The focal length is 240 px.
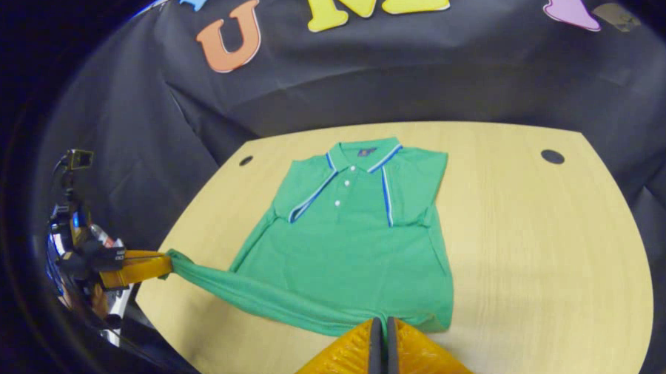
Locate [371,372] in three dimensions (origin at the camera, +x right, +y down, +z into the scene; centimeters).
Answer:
(1.1, 8.7, 6.9)

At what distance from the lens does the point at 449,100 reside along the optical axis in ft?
1.66

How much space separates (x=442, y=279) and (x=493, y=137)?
406 millimetres

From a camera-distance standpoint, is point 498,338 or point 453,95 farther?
point 453,95

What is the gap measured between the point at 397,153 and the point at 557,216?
0.35 metres

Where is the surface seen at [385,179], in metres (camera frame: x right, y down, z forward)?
(0.097, -0.016, 0.439)

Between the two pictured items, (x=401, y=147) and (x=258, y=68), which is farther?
(x=258, y=68)

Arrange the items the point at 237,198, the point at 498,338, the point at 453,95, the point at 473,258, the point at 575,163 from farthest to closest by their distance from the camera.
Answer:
the point at 237,198 > the point at 453,95 > the point at 575,163 > the point at 473,258 > the point at 498,338

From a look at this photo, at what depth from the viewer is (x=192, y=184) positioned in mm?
925

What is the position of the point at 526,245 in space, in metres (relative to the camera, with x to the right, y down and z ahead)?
(0.260, 0.083, 0.234)

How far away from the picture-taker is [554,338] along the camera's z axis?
11.9 centimetres

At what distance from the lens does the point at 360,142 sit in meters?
0.58

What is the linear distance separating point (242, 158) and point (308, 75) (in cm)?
38.8

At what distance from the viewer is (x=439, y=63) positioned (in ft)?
1.44

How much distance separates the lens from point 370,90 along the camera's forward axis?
577mm

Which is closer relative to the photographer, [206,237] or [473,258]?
[473,258]

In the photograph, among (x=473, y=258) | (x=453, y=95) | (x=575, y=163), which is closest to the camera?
(x=473, y=258)

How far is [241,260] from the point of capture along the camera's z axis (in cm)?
39.0

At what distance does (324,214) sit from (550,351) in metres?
0.42

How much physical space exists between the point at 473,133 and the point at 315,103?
1.464 feet

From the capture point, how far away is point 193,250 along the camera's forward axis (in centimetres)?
48.7

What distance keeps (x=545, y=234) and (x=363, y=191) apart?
32.0 cm

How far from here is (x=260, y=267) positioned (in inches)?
14.42
